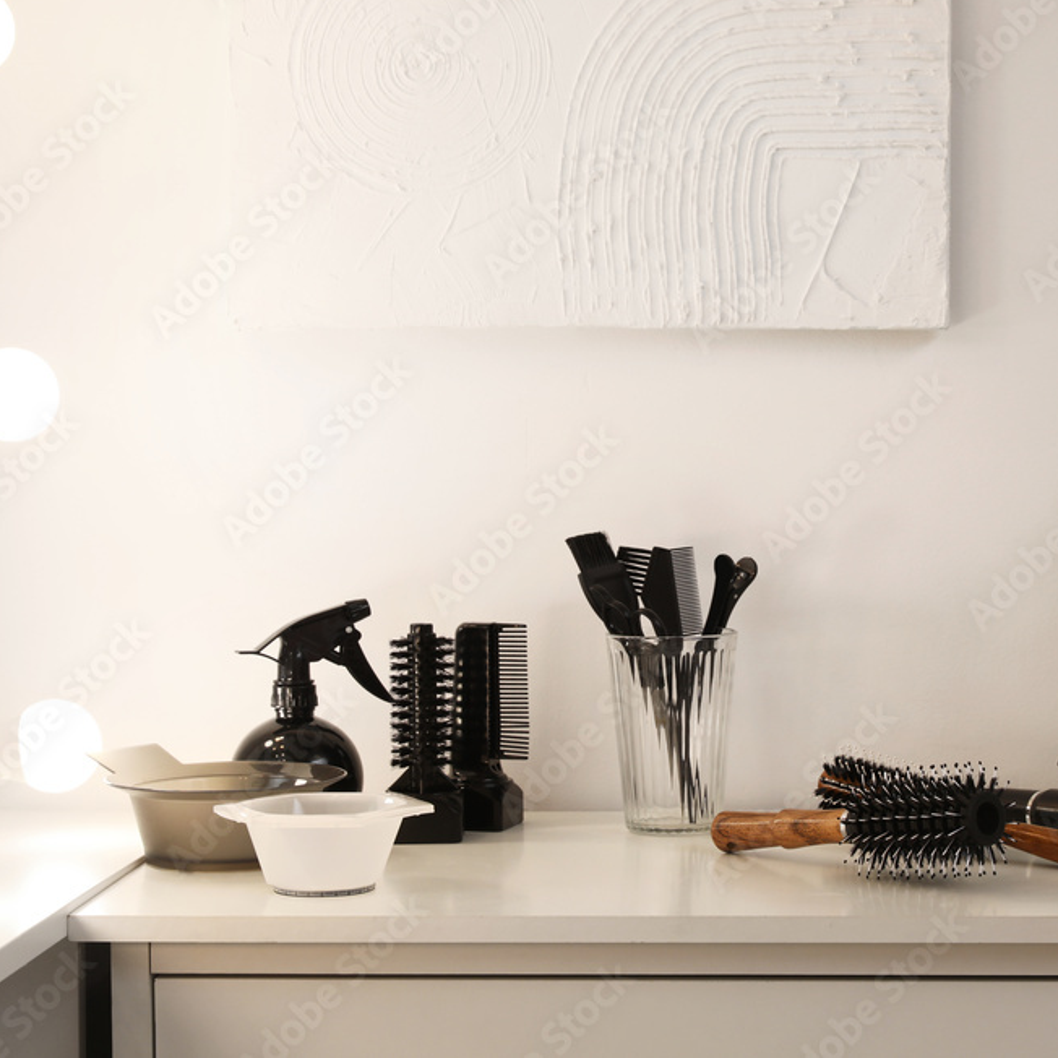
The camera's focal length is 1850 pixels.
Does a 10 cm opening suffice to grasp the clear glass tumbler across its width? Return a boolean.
true

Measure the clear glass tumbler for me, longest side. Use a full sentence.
The longest measurement of the clear glass tumbler is around 14 cm.

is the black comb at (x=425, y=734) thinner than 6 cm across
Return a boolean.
true

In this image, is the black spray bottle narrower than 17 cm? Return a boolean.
true

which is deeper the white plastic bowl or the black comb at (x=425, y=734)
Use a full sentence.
In this photo, of the white plastic bowl and the black comb at (x=425, y=734), the more distant one is the black comb.

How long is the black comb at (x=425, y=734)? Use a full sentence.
Measured end to end, the black comb at (x=425, y=734) is approximately 16 cm.

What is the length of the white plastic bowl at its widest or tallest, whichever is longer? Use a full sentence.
The physical length of the white plastic bowl comes to roughly 14 cm.

